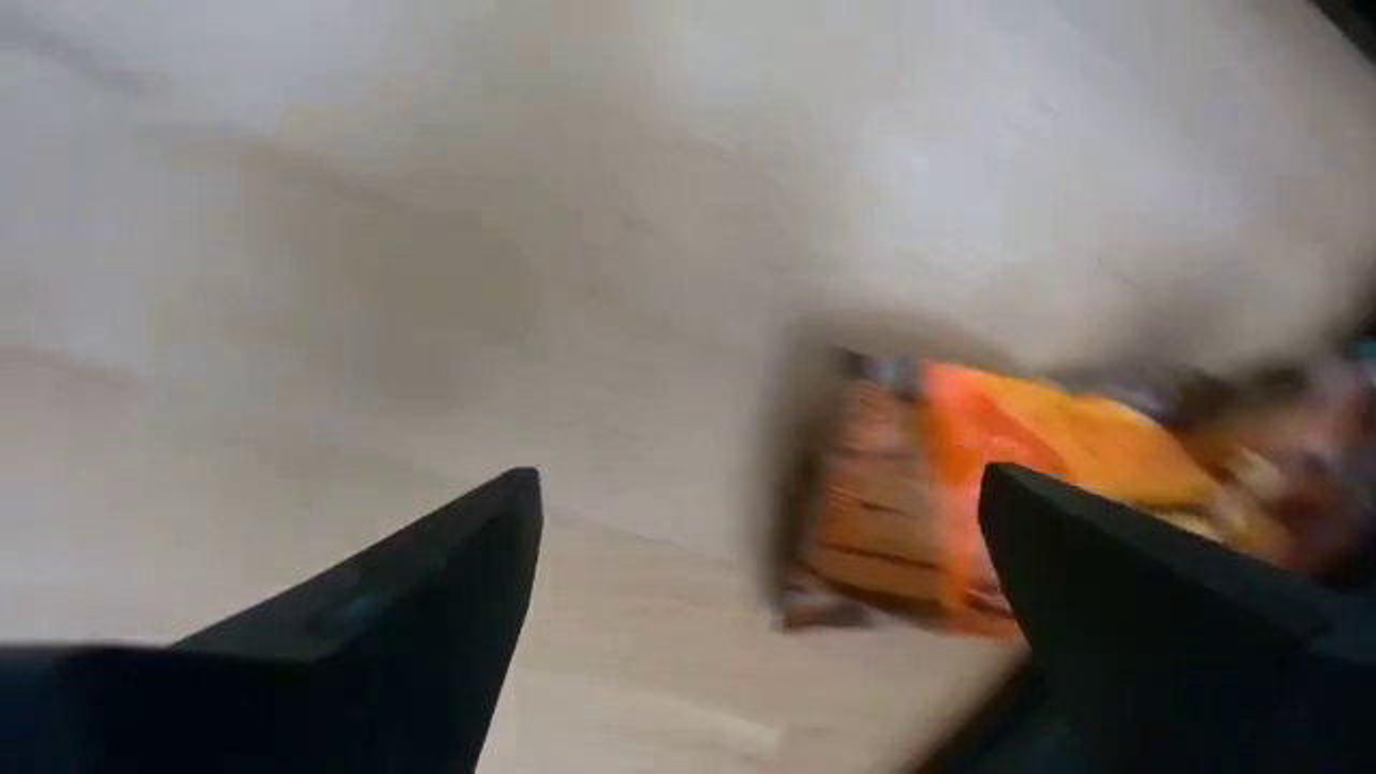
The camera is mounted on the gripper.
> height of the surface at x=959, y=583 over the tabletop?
2.3 centimeters
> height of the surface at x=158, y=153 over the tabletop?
0.0 centimeters
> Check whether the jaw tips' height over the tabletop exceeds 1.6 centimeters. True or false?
True
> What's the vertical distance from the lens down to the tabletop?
11.9 centimeters
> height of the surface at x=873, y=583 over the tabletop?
1.7 centimeters
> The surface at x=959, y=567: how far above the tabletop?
2.2 centimeters
